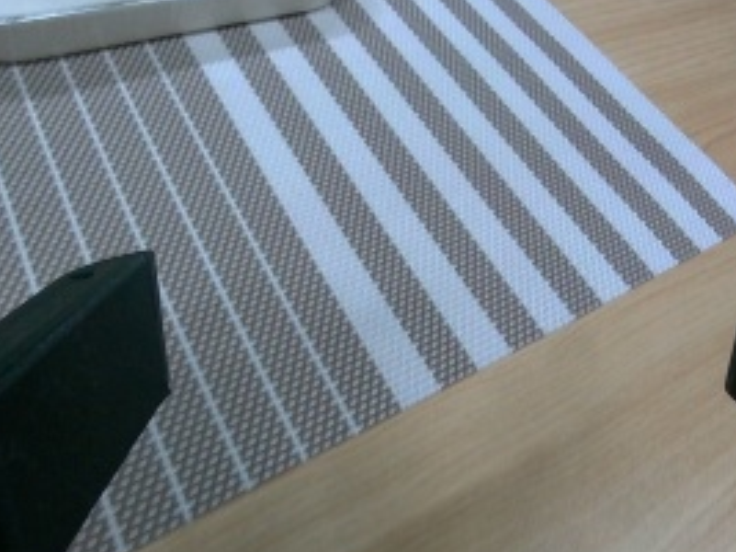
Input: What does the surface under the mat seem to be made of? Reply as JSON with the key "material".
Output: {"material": "wood or wood-look laminate"}
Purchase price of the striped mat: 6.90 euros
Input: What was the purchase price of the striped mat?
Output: 6.90 euros
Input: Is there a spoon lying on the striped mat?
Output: No, none is visible.
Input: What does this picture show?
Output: A close view of a striped woven mat on a light wooden surface, with part of a pale object at the top left and dark gripper fingers at the edges.
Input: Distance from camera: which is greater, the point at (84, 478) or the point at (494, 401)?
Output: My answer is the point at (494, 401).
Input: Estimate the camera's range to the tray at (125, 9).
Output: Close to 6.8 inches.
